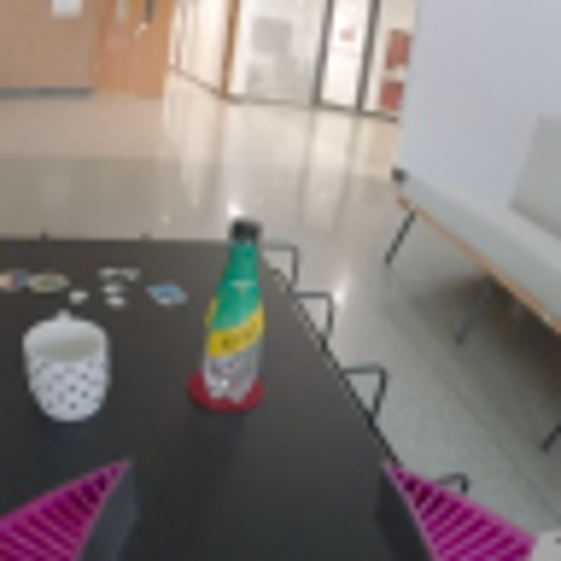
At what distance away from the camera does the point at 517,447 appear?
44.47 inches

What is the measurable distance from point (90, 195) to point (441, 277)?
1.850 meters

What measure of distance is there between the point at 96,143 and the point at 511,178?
3.208 m

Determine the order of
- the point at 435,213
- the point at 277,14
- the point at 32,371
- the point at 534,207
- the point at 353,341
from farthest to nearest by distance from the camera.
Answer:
the point at 277,14 > the point at 534,207 > the point at 435,213 > the point at 353,341 > the point at 32,371

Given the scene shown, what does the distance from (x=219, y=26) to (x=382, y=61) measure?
9.376 feet

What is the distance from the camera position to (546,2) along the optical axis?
6.975ft

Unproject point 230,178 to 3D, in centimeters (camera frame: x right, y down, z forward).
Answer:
(-32.3, -67.5, 331.7)

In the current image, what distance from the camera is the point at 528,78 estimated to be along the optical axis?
2367 millimetres

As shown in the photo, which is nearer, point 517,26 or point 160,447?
point 160,447

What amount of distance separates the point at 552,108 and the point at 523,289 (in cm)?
143.1

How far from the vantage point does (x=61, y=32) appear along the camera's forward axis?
6.341 meters

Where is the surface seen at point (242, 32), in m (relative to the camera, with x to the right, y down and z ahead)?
(-0.558, -3.866, 7.293)

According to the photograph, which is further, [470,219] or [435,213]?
[435,213]

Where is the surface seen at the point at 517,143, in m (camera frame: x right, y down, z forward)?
(1.299, -0.745, 2.513)

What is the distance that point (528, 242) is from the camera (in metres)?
1.420

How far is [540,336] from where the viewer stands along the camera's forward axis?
5.822 ft

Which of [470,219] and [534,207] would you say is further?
[534,207]

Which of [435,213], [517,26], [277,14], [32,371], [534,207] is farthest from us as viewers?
[277,14]

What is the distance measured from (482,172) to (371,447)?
265.9 cm

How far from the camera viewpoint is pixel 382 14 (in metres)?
7.767

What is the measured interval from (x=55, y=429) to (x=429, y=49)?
11.903ft

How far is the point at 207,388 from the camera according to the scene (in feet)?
1.900

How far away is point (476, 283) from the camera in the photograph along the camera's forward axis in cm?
216.0
